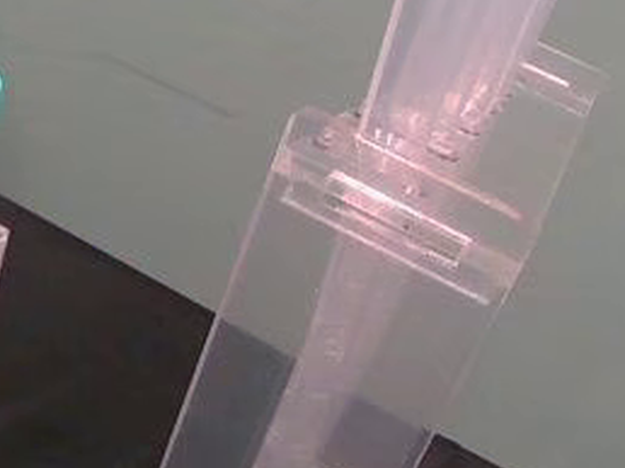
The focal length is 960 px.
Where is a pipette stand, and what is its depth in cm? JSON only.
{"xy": [379, 265], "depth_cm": 16.4}
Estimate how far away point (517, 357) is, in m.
0.69
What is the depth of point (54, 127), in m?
0.76
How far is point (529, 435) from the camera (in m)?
0.71
